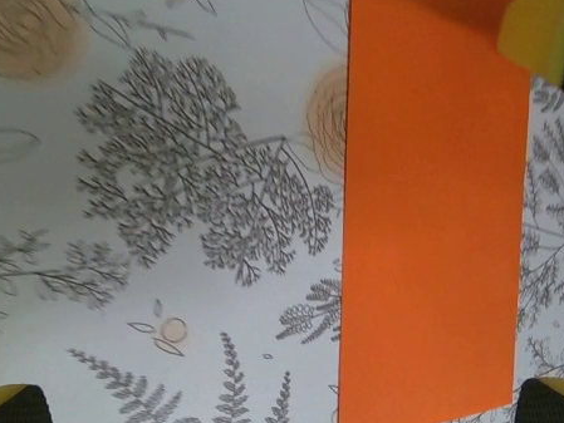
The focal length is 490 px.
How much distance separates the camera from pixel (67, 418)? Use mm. ~127mm
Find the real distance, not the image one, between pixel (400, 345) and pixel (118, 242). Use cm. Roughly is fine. ~11cm
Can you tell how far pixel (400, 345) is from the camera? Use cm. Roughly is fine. ~19cm
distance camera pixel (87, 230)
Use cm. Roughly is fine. ~13cm
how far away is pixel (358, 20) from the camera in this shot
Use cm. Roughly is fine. ~17cm
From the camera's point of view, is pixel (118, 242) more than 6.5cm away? yes
